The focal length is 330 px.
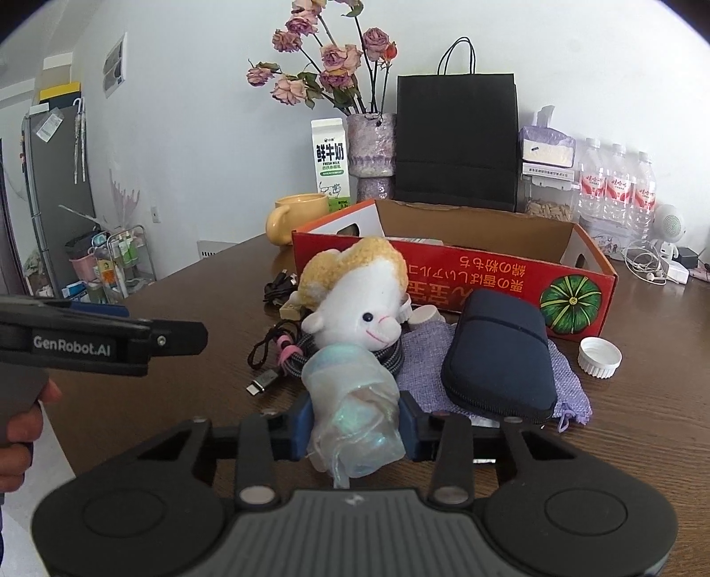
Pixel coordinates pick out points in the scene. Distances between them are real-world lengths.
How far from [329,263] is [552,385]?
0.200 metres

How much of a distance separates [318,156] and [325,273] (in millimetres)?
491

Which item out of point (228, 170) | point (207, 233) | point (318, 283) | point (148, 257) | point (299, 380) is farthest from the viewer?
point (148, 257)

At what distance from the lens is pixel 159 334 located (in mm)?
134

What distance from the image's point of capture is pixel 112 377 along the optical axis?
25.0cm

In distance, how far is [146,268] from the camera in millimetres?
1630

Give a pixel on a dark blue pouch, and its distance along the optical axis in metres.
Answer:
[496, 355], 0.183 metres

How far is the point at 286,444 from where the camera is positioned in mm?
90

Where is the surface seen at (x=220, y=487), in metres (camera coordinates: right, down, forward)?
(-0.077, 0.095, 0.160)

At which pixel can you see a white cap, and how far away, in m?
(598,357), 0.218 m

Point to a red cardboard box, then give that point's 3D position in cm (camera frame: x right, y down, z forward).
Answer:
[488, 279], at (11.7, -3.7, 27.5)

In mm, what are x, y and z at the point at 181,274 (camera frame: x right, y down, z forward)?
(-284, -76, 482)

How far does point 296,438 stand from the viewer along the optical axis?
0.092m

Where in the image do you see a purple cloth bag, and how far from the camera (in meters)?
[425,355], 0.230 meters

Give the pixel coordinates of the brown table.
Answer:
(643,426)

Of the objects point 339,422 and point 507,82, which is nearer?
point 339,422

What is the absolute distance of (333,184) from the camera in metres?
0.686

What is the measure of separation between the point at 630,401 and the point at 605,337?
9.8 cm

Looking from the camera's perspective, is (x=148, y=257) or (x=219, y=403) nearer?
(x=219, y=403)

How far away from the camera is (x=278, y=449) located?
3.53 inches

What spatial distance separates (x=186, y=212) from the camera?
127.1cm

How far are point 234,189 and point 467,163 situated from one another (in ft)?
2.748
